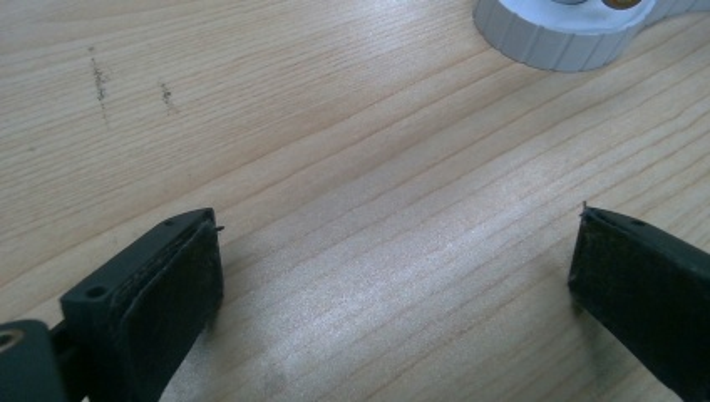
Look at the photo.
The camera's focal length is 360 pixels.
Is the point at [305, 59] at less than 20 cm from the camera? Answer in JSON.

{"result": true}

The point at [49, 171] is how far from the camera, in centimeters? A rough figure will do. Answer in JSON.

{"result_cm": 11}

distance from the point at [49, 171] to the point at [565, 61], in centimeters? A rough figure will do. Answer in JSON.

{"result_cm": 17}

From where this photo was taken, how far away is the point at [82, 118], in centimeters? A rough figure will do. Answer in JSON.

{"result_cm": 12}

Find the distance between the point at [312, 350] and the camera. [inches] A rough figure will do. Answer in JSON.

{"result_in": 4}

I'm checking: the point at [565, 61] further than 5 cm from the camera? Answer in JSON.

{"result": true}

